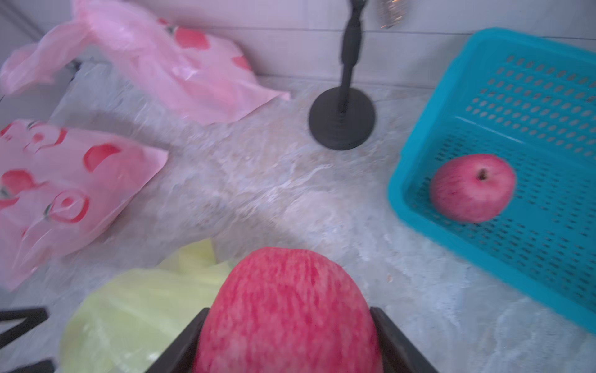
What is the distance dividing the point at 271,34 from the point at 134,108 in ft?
1.13

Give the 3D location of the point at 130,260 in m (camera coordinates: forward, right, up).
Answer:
(0.362, -0.276, -0.105)

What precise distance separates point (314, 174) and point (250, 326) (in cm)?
30.6

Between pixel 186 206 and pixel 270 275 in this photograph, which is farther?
pixel 186 206

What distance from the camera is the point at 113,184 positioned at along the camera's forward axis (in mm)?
342

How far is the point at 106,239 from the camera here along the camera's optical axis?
0.38 metres

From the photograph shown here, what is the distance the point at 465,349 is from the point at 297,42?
18.93 inches

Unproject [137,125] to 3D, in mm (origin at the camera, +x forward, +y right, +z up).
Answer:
(453, -331, 140)

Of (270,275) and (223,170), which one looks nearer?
(270,275)

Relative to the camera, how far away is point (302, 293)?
0.224ft

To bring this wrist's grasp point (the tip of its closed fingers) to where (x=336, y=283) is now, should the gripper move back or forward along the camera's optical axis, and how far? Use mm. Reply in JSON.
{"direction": "back", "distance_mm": 21}

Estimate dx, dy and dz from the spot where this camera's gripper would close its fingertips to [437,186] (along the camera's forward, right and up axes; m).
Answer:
(0.174, 0.190, 0.060)

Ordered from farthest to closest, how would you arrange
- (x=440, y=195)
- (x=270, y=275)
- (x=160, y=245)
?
(x=160, y=245) → (x=440, y=195) → (x=270, y=275)

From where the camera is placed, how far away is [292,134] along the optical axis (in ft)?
1.26

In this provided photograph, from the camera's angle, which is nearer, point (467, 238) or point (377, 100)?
point (467, 238)

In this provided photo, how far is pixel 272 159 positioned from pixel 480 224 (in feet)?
1.06

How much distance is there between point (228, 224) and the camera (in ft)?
1.16

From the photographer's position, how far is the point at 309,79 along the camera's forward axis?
417 millimetres

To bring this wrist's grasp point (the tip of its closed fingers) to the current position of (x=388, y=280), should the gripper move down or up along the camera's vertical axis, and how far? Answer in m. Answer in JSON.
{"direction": "down", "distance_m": 0.060}

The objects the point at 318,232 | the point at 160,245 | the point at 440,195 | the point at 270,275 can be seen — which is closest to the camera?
the point at 270,275

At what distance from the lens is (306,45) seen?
363 mm

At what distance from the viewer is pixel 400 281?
0.29 meters

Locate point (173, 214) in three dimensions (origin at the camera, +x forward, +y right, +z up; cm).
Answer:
(37.5, -20.9, -3.4)

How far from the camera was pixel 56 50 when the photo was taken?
0.838 feet

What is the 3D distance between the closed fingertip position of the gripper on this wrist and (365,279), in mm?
235

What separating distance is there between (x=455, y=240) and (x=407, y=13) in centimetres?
29.0

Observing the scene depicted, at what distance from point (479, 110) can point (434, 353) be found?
0.33m
